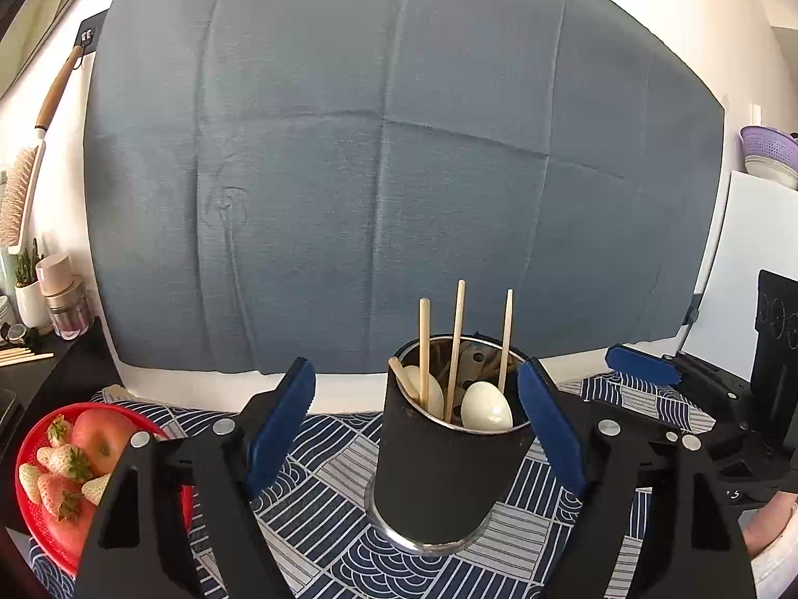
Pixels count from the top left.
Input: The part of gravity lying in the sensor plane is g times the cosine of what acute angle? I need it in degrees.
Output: 26
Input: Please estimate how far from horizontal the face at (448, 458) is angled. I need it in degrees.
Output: 89
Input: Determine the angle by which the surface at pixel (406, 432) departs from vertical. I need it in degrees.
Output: 0
